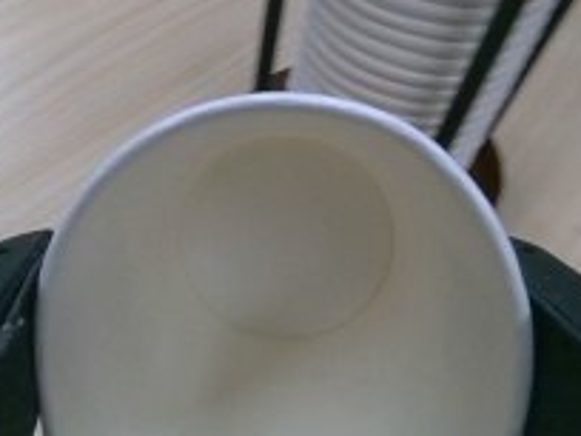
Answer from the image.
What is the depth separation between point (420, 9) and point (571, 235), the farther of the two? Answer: 8.6 centimeters
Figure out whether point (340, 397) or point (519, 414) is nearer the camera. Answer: point (519, 414)
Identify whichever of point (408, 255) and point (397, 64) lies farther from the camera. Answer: point (397, 64)
